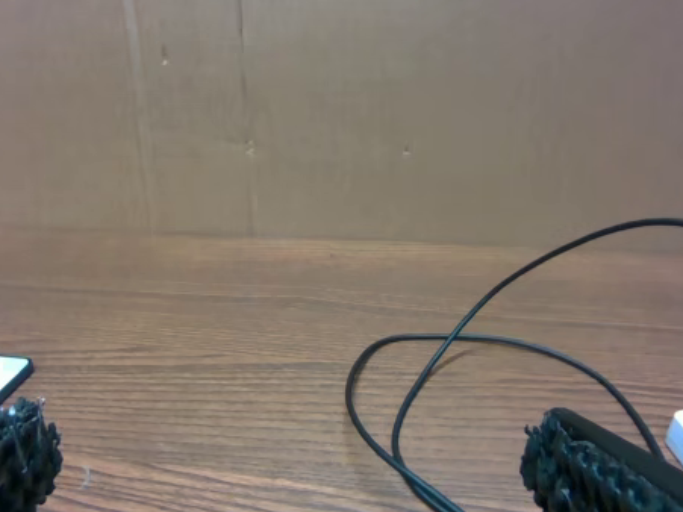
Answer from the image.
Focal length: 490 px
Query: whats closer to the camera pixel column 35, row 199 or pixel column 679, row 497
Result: Pixel column 679, row 497.
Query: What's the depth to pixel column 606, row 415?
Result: 36.2 cm.
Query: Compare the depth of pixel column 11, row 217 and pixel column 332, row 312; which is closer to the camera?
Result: Pixel column 332, row 312.
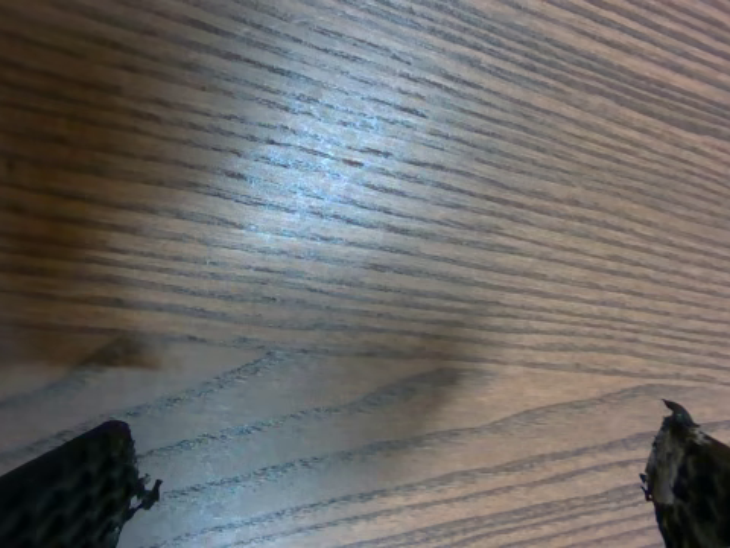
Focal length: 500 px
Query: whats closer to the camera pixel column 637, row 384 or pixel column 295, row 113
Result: Pixel column 295, row 113.
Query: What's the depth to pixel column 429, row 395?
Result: 14.0 cm.
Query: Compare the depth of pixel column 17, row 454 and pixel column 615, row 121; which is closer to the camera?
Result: Pixel column 17, row 454.
